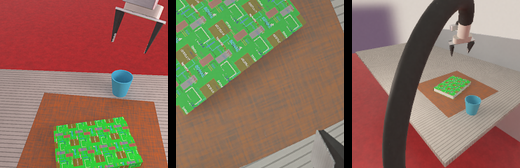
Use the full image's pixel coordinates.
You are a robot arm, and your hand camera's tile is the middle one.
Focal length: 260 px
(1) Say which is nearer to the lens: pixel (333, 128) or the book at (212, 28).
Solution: book at (212, 28)
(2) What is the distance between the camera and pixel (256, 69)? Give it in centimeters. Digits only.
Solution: 41.5
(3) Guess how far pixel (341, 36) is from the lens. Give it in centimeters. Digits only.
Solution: 45.7
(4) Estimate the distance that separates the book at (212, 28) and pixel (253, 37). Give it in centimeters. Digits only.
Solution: 6.2
